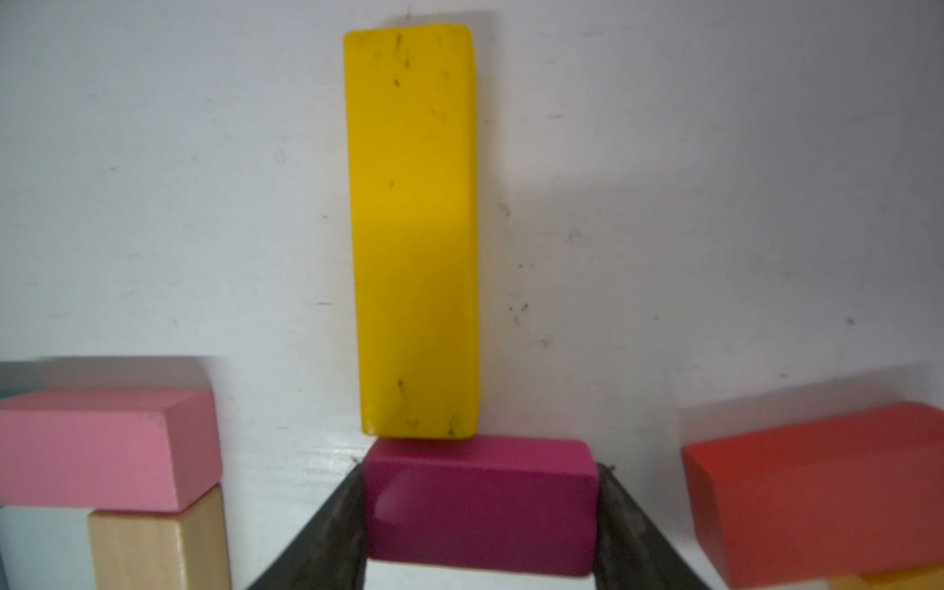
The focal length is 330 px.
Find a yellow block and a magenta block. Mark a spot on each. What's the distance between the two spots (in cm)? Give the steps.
Yellow block: pixel (408, 68), depth: about 7.6 cm
Magenta block: pixel (486, 502), depth: about 8.1 cm
Offset across the image: about 9.8 cm
Depth offset = 8.1 - 7.6 = 0.5 cm
Total distance = sqrt(offset across the image^2 + depth offset^2) = sqrt(9.8^2 + 0.5^2) = 9.8 cm
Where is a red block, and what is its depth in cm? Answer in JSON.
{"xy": [817, 498], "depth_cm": 7.8}
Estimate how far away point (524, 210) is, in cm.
9.1
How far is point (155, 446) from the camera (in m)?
0.09
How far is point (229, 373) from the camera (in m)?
0.10
